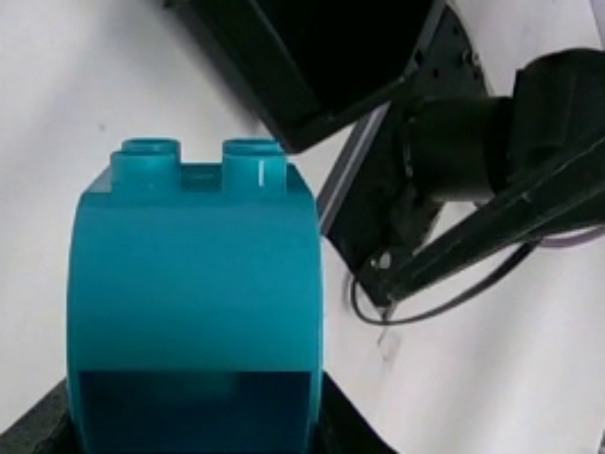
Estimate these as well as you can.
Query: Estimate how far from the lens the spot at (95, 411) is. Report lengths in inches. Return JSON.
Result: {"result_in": 4.3}
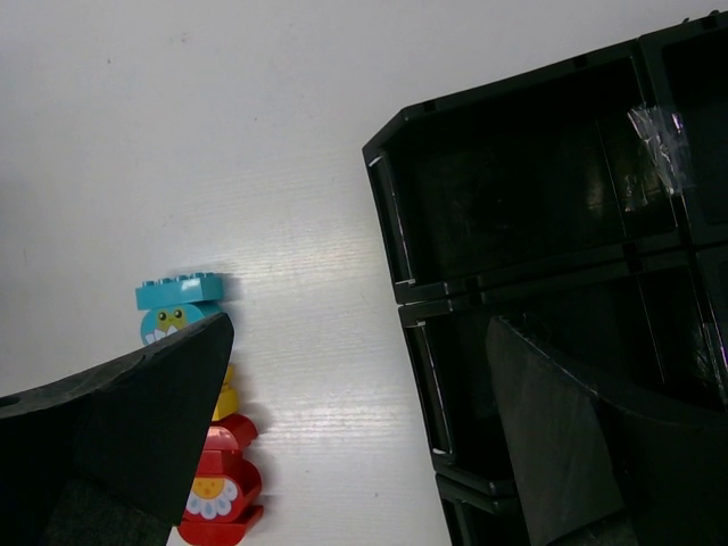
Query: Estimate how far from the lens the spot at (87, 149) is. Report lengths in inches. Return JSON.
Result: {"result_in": 16.8}
